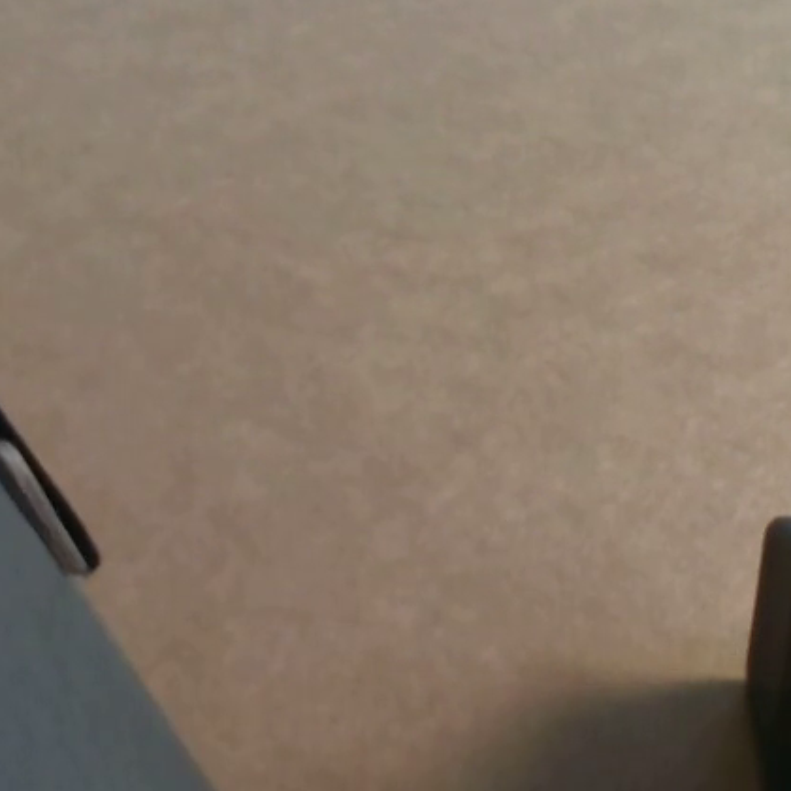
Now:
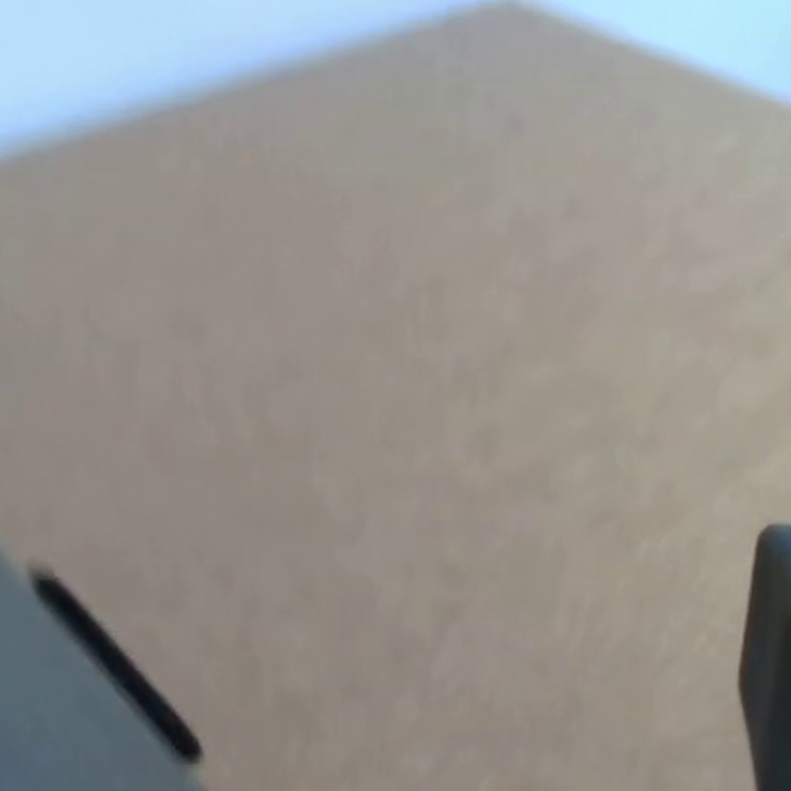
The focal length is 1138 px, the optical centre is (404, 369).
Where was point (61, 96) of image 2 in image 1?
out of view
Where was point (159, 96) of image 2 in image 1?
out of view
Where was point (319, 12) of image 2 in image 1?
out of view
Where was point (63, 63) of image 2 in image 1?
out of view
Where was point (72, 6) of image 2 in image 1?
out of view
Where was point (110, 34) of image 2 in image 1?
out of view
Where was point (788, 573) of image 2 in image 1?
on the gripper
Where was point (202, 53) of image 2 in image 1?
out of view
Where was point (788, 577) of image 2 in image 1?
on the gripper
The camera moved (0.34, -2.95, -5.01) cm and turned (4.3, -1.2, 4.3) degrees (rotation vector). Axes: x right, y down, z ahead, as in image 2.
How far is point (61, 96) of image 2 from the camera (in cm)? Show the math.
In image 1: out of view, so can't triangulate
Estimated depth ≈ 35.6 cm
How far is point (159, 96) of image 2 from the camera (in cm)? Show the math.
In image 1: out of view, so can't triangulate
Estimated depth ≈ 37.9 cm
